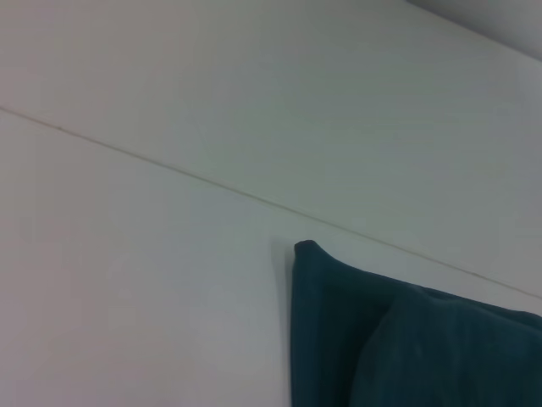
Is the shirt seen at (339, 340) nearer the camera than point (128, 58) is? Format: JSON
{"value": true}

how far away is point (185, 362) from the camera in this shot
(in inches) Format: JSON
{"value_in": 9.1}

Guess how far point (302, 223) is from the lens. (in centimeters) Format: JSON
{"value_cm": 33.3}

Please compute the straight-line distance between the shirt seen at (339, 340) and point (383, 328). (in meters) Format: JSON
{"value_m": 0.024}

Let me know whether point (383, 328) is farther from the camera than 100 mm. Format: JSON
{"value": true}

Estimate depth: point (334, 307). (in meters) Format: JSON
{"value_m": 0.288}

